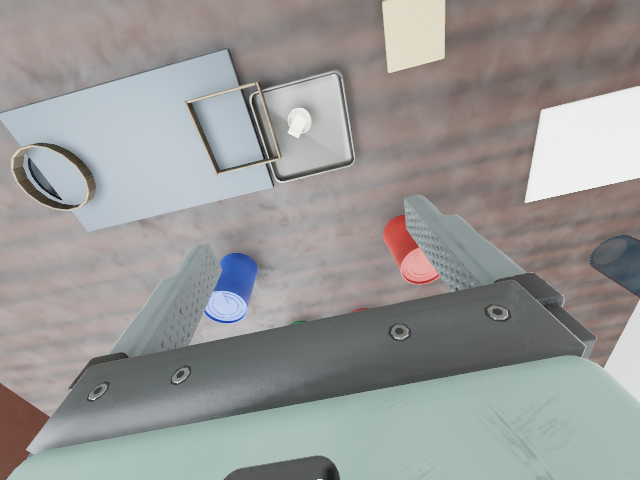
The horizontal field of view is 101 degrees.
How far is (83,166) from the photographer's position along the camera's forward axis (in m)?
0.33

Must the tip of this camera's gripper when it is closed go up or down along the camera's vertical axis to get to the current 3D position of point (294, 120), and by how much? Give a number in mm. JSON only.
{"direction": "up", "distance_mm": 138}

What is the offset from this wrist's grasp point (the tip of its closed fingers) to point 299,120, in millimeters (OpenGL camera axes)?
(-17, 138, -160)

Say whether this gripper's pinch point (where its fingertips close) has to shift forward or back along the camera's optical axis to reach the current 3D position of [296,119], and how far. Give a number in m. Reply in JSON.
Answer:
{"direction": "forward", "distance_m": 0.160}

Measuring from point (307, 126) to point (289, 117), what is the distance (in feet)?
0.08

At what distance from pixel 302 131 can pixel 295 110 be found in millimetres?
24

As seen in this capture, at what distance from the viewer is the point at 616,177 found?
38.6 cm

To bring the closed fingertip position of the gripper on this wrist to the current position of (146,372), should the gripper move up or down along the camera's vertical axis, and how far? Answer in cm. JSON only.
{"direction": "down", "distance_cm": 3.4}

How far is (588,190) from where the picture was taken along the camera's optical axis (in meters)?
0.40

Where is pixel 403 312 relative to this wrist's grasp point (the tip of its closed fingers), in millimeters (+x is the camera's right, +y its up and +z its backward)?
(26, -19, 91)

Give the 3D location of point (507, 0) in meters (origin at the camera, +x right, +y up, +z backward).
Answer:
(0.198, 0.253, -0.281)

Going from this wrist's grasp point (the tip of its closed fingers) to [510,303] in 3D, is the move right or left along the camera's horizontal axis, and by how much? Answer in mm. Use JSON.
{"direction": "right", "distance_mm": 48}

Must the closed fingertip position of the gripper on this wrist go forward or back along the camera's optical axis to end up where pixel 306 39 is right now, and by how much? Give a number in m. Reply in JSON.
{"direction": "forward", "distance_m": 0.137}

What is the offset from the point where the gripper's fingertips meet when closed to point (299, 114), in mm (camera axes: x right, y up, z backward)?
(-17, 144, -159)

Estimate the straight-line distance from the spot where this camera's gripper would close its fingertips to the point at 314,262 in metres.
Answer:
0.29

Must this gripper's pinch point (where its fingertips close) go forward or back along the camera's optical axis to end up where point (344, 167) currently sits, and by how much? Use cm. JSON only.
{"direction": "forward", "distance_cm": 19.5}

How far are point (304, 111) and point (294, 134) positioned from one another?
1.10 inches

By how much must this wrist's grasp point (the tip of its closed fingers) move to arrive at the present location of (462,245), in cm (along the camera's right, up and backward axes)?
(5.9, -0.4, 5.6)

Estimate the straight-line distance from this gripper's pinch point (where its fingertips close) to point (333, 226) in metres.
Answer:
0.26

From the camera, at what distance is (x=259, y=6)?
0.27 meters
